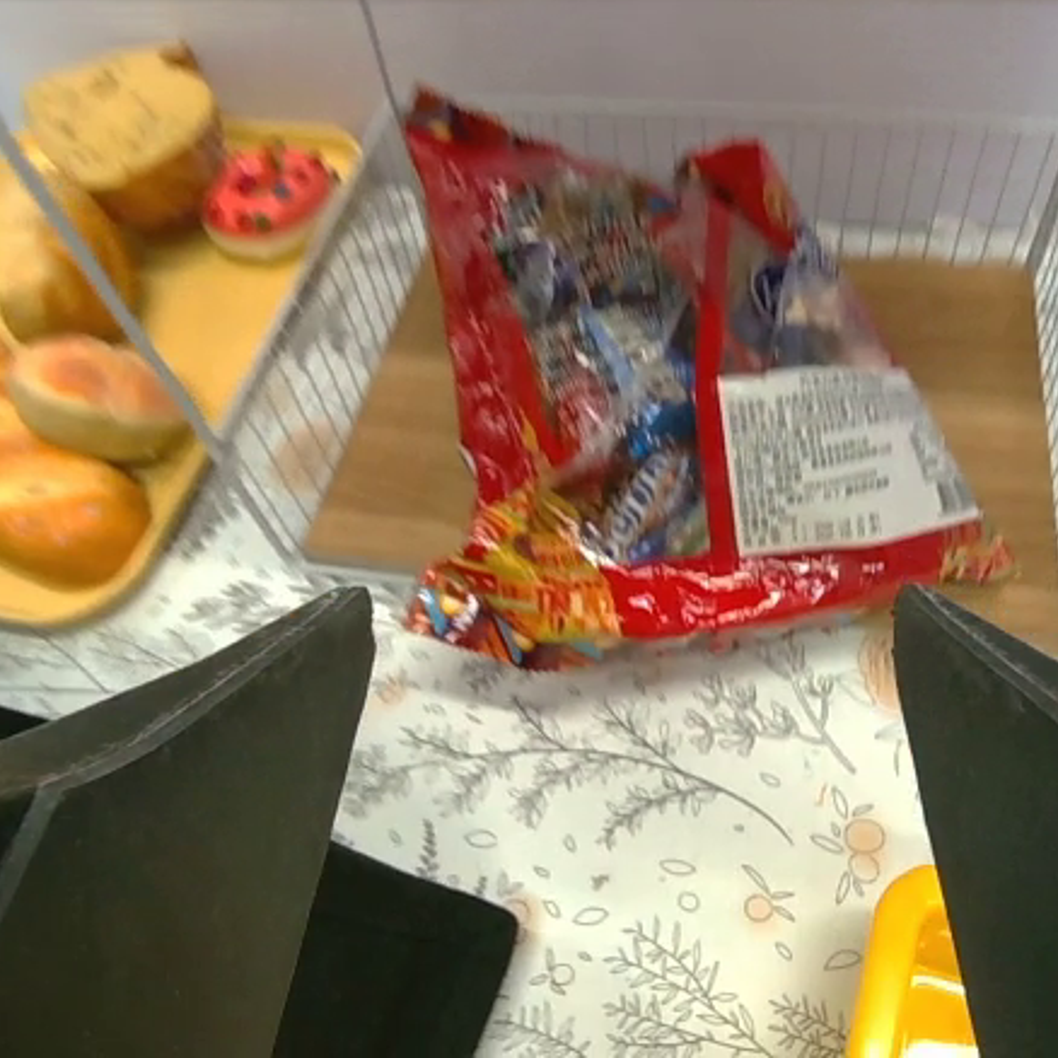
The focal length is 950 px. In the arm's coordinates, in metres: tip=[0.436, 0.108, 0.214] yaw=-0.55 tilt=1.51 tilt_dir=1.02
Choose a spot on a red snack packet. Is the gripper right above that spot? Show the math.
Red snack packet: pixel (667, 438)
Where the gripper would land: (674, 907)
Gap right in the image ≈ 0.003 m
Gap up in the image ≈ 0.132 m
Image right, in the arm's axes = (cos(yaw), sin(yaw)) = (cos(-0.55), sin(-0.55)) = (0.853, -0.523)
Image up, in the arm's axes = (-sin(yaw), cos(yaw)) = (0.523, 0.853)
Move = gap right × image right + gap up × image up = 0.003 × (0.853, -0.523) + 0.132 × (0.523, 0.853) = (0.072, 0.111) m
Goal = tip + move = (0.436, 0.108) + (0.072, 0.111) = (0.508, 0.219) m
Distance to move = √(0.072² + 0.111²) = 0.132 m
Lined up (within 0.02 m)? 0.132 ≥ 0.02, so no
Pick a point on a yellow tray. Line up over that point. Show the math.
Yellow tray: pixel (235, 317)
Where the gripper would land: (674, 907)
Gap right in the image ≈ -0.207 m
Gap up in the image ≈ 0.267 m
Image right, in the arm's axes = (cos(yaw), sin(yaw)) = (cos(-0.55), sin(-0.55)) = (0.853, -0.523)
Image up, in the arm's axes = (-sin(yaw), cos(yaw)) = (0.523, 0.853)
Move = gap right × image right + gap up × image up = -0.207 × (0.853, -0.523) + 0.267 × (0.523, 0.853) = (-0.037, 0.336) m
Goal = tip + move = (0.436, 0.108) + (-0.037, 0.336) = (0.399, 0.444) m
Distance to move = √((-0.037)² + 0.336²) = 0.338 m
Lined up before the move (within 0.02 m)? 0.338 ≥ 0.02, so no
